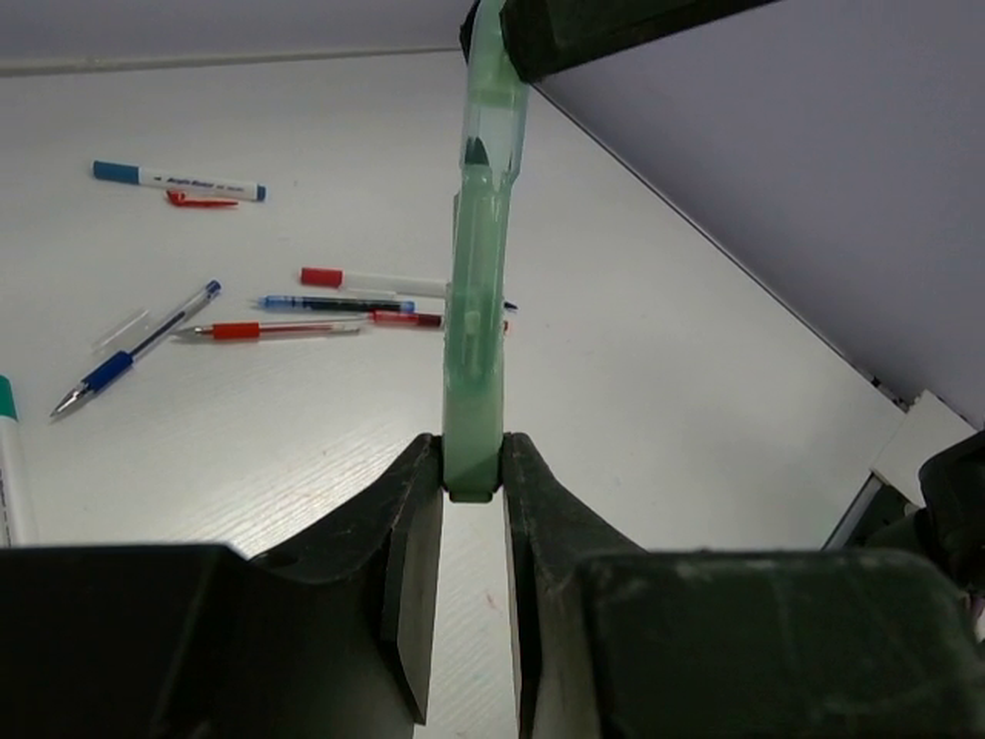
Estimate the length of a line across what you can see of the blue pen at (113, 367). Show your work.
Real size ~ 13.4 cm
Opposite edges: (51, 416), (219, 286)
Apparent size = sqrt((219 - 51)**2 + (416 - 286)**2) = 212 px
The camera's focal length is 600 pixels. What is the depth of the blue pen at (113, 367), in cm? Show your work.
Distance = focal length * real size / apparent size = 600 * 13.4 / 212 = 37.9 cm
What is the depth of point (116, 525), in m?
0.311
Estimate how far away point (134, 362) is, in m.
0.370
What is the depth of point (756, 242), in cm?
73.1
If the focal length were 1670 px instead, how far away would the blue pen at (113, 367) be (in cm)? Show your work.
Distance = focal length * real size / apparent size = 1670 * 13.4 / 212 = 105.6 cm
